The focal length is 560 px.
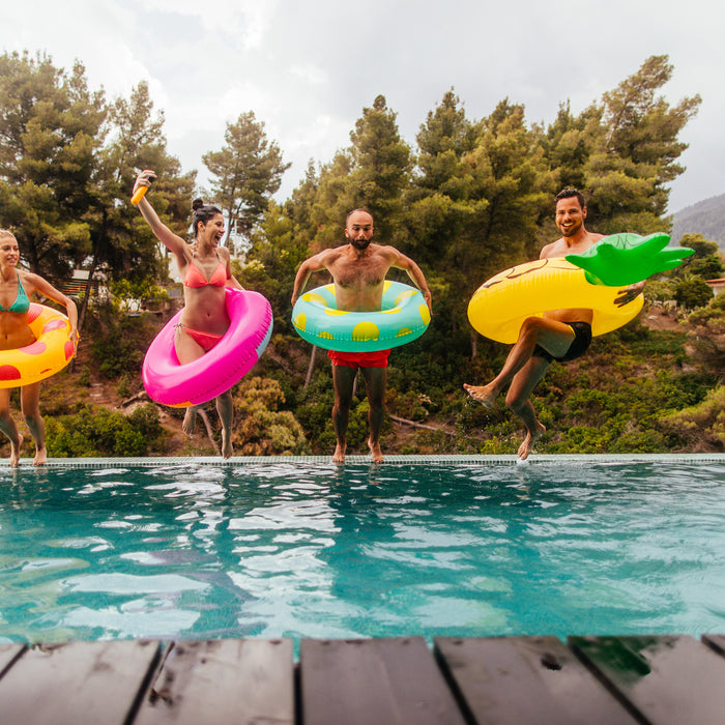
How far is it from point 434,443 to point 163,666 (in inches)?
513

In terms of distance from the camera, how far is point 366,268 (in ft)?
18.1

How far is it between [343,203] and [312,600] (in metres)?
14.1

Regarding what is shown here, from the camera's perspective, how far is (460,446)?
1373 cm

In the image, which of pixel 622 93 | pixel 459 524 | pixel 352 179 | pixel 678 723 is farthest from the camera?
pixel 622 93

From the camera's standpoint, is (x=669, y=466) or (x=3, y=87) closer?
(x=669, y=466)

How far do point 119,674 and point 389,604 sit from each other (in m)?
1.24

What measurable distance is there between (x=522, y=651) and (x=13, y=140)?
20.4 meters

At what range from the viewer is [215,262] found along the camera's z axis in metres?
5.13

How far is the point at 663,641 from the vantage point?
52.0 inches

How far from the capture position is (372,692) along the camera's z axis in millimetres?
1156

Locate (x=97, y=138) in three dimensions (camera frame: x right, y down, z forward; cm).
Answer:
(-822, -696, 1738)

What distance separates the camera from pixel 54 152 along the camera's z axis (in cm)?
1662

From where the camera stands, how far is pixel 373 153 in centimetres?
1510

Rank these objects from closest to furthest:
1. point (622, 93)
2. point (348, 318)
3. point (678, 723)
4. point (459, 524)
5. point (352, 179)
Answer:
point (678, 723) → point (459, 524) → point (348, 318) → point (352, 179) → point (622, 93)

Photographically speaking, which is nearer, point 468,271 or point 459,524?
point 459,524

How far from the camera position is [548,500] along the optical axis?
14.0 ft

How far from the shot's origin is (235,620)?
2.09 m

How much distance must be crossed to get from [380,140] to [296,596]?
47.7ft

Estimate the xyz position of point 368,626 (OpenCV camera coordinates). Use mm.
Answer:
(21, 950, 2018)

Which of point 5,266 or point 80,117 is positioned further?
point 80,117

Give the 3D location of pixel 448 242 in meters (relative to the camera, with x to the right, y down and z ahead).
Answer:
(2.51, -3.48, 16.27)

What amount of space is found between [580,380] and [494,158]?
22.5 feet
